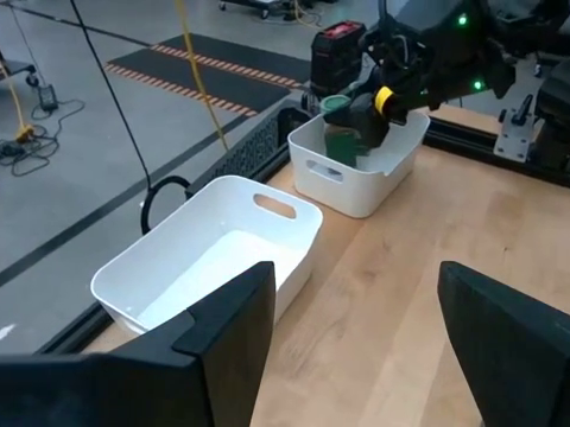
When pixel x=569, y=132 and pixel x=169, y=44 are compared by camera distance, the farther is pixel x=169, y=44.
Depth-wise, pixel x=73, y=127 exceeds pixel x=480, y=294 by 90 in.
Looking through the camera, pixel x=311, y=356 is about 14 in away.
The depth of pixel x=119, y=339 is 15 in.
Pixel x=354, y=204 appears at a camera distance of 19 in.
